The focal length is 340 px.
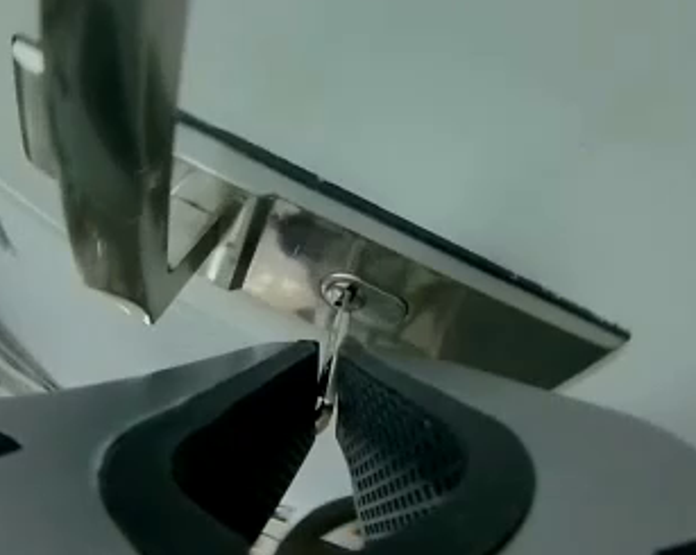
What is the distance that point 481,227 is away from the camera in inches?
4.14

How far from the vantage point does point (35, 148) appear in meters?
0.118

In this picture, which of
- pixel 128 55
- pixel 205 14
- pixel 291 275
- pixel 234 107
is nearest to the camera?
pixel 128 55

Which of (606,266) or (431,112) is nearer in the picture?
(431,112)

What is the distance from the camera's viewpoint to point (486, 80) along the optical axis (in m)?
0.072

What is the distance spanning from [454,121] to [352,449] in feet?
0.338

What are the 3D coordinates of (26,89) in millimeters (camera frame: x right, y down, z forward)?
(-141, -71, 96)

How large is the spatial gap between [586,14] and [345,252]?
109 millimetres

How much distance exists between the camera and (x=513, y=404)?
7.5 cm

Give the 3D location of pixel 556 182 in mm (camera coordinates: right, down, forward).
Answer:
(61, -24, 88)

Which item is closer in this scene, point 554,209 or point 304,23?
point 304,23

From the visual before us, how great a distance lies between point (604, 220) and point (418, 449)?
8.5 cm

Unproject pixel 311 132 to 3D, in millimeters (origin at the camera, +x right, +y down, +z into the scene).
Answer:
(-11, -42, 93)

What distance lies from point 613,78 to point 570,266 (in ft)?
0.210

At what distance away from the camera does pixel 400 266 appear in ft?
0.442

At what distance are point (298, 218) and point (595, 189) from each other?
0.101 m

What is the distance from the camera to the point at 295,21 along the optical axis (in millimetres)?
70

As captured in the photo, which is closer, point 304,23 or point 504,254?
point 304,23

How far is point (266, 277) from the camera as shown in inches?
5.82

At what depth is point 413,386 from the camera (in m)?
0.085

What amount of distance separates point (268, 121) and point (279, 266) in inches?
2.55

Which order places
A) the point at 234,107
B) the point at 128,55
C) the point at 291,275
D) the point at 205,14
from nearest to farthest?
the point at 128,55
the point at 205,14
the point at 234,107
the point at 291,275

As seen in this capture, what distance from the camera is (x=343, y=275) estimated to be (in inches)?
5.53
